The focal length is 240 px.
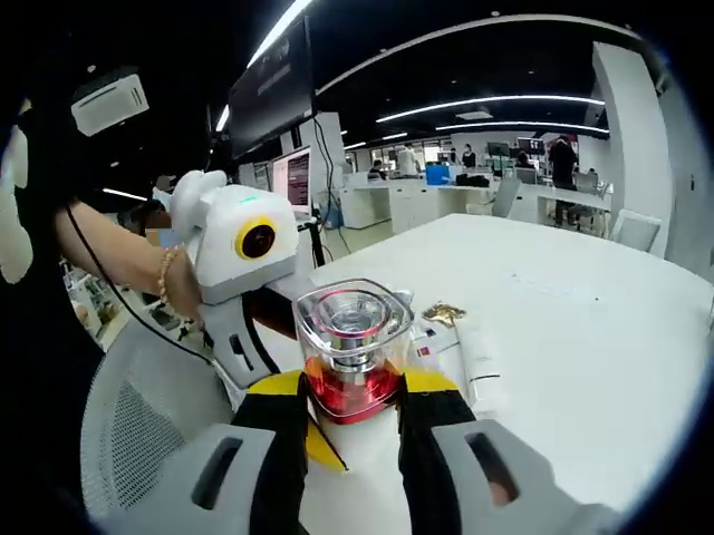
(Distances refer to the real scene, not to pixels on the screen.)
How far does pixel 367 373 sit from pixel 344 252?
2909 mm

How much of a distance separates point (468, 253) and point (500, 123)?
6.289 m

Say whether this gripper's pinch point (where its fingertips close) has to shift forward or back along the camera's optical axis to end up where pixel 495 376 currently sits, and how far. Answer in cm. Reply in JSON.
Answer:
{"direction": "forward", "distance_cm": 9.2}

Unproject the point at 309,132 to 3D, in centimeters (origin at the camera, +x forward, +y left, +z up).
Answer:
(418.7, 90.5, 277.6)

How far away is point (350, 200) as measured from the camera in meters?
3.764

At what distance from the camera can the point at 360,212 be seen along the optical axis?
3.887 m

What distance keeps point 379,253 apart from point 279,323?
0.606 metres

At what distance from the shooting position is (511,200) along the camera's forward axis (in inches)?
64.57

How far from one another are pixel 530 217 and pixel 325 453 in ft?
8.033

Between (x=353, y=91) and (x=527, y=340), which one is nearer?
(x=527, y=340)

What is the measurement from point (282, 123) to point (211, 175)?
1.910ft

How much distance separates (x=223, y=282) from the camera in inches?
4.86

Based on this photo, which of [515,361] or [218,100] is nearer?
[515,361]

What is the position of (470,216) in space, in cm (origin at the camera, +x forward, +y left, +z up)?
(103.9, -56.9, 25.1)

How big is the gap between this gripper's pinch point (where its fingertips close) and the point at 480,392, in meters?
0.174

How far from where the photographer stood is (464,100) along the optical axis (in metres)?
3.637

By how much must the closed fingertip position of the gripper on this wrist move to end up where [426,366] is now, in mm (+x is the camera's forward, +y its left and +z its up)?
(138, -79, -67)

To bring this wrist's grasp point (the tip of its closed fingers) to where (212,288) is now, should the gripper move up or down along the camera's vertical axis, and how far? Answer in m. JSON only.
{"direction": "up", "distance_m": 0.044}

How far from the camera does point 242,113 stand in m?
0.701

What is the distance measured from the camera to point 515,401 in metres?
0.203

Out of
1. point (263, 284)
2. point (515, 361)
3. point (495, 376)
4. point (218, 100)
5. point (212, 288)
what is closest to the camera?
point (212, 288)

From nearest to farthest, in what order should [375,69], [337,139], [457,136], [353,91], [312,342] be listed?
[312,342]
[375,69]
[353,91]
[337,139]
[457,136]

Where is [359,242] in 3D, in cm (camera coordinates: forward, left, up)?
(328.5, -8.1, 35.7)

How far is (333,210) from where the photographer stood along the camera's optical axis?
13.542ft

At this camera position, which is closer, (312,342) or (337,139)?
(312,342)

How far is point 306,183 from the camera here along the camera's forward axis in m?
0.704

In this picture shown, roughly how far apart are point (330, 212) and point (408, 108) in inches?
123.39
